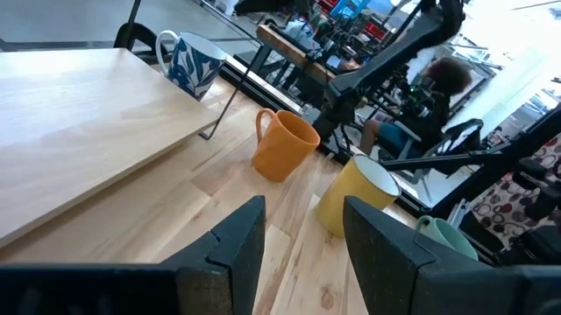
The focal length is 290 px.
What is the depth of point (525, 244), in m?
0.71
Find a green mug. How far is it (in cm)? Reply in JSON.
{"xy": [439, 230], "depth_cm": 51.4}
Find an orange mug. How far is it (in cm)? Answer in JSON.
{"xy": [289, 143], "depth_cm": 44.6}
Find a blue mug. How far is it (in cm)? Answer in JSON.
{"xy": [199, 57], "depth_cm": 46.0}
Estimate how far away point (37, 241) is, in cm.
23.3
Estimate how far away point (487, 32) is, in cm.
409.1
